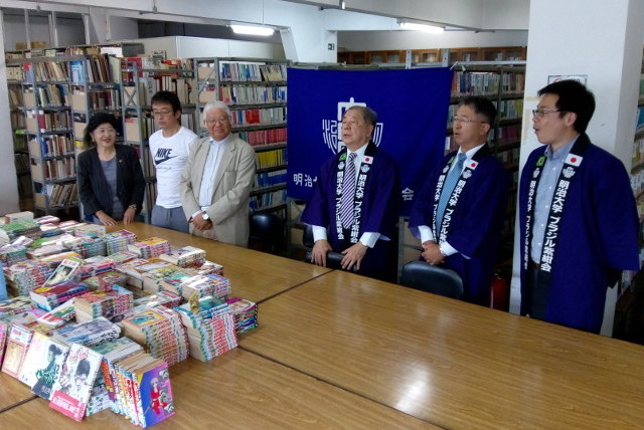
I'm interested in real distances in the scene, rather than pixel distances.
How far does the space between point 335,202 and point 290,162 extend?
1413 mm

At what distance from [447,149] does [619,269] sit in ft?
7.30

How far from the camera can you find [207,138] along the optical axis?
381cm

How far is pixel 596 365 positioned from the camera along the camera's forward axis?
1.87m

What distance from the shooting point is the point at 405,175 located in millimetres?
4000

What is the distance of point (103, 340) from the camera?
172 centimetres

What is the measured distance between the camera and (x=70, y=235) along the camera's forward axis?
2951mm

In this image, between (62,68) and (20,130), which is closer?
(62,68)

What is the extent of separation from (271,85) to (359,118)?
4053 mm

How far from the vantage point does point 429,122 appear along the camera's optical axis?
12.7ft

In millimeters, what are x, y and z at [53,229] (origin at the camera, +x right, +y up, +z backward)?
(-1530, -83, -3051)

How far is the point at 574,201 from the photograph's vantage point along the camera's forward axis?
252 cm

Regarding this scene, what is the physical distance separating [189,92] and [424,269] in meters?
4.92

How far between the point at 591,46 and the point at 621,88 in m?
0.27

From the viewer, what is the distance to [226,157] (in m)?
3.67

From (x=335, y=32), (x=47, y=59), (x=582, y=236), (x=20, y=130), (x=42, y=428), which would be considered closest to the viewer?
(x=42, y=428)

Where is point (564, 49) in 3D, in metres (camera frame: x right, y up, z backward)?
(1.33, 0.91, -2.93)

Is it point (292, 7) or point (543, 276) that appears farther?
point (292, 7)

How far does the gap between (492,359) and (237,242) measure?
2220 millimetres

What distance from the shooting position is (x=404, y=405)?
1.64 metres

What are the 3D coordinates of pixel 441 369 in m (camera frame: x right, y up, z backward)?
(0.41, -0.53, -1.84)

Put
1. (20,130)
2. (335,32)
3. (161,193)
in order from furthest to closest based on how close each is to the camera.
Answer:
(335,32) → (20,130) → (161,193)
